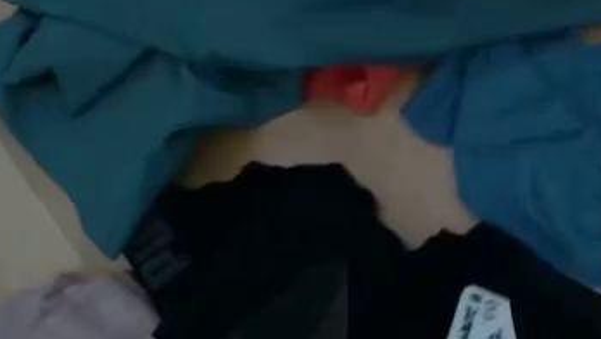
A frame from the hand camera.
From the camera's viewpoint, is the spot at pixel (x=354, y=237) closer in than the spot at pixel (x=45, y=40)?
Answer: yes
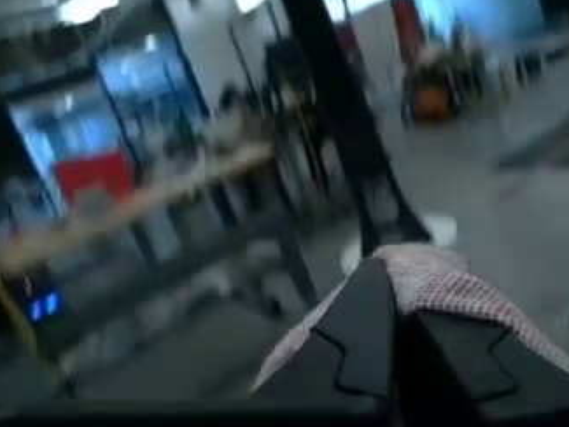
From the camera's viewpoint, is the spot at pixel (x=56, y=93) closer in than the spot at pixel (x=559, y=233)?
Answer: no
